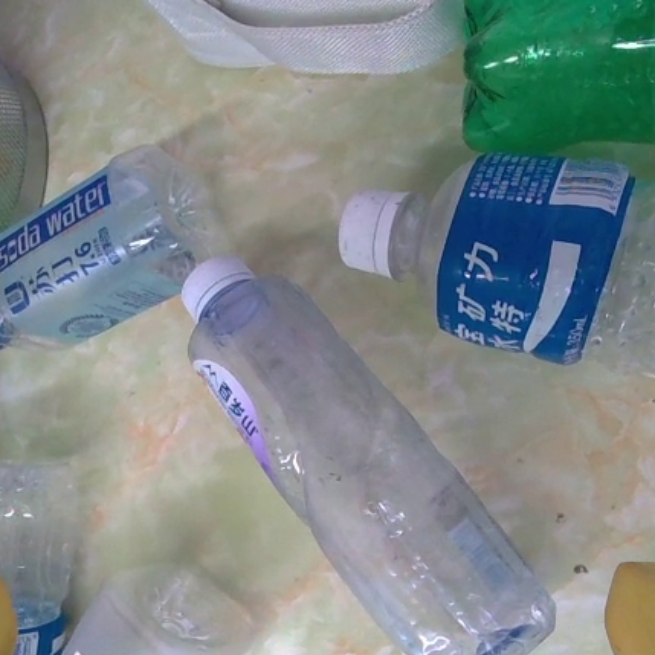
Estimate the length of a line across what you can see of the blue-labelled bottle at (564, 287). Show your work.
Real size ~ 6.0 cm
Opposite edges: (553, 361), (583, 161)
Size in the image = sqrt((583 - 553)**2 + (361 - 161)**2) = 202 px
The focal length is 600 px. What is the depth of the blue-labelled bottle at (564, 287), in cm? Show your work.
Depth = focal length * real size / size in the image = 600 * 6.0 / 202 = 17.8 cm
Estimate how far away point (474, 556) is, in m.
0.18
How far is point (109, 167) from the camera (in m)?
0.26
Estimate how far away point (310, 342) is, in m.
0.21
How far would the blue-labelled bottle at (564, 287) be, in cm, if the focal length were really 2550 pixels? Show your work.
Depth = focal length * real size / size in the image = 2550 * 6.0 / 202 = 75.7 cm
